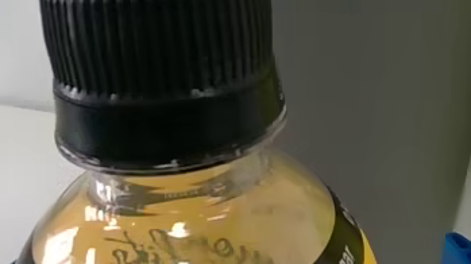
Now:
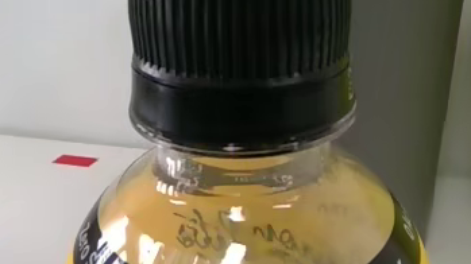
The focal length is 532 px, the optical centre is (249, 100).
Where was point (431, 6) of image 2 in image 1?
out of view
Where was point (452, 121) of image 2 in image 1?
out of view
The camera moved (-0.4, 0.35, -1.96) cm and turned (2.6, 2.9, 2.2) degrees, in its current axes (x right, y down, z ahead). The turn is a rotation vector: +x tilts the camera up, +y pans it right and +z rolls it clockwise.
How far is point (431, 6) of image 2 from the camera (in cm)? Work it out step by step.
In image 1: out of view, so can't triangulate
Estimated depth ≈ 24.5 cm
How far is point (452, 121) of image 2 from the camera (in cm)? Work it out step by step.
In image 1: out of view, so can't triangulate
Estimated depth ≈ 41.4 cm
